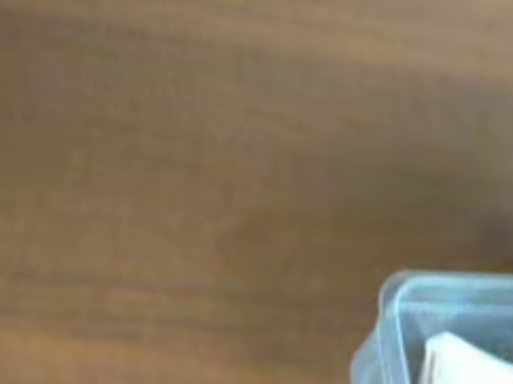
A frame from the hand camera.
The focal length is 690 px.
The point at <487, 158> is 0.0 in above the table.
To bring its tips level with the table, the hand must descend 13.3 in.
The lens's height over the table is 17.1 in.
